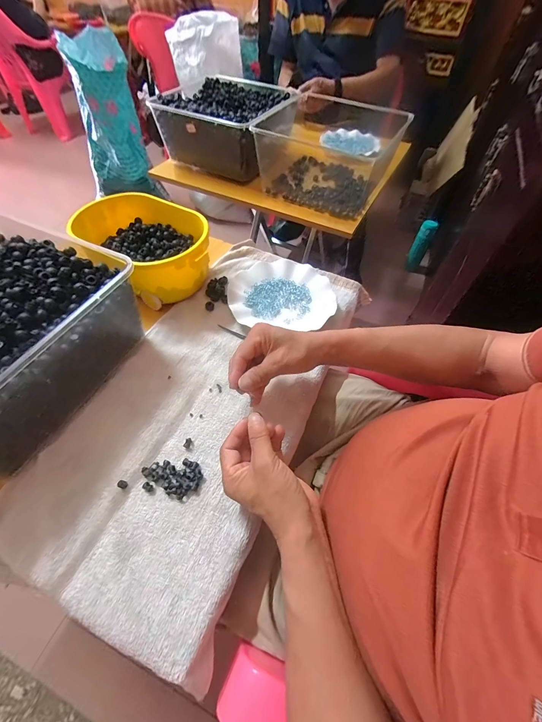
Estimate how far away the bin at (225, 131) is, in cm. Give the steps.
Opposite edges: (149, 99), (289, 98)
Actual span ≈ 38.5 cm
Span in pixels = √((289 - 149)² + (99 - 98)²) = 140 px
Focal length ≈ 300 px
Distance = focal length · actual span / span in pixels = 300 · 38.5 / 140 = 82.5 cm
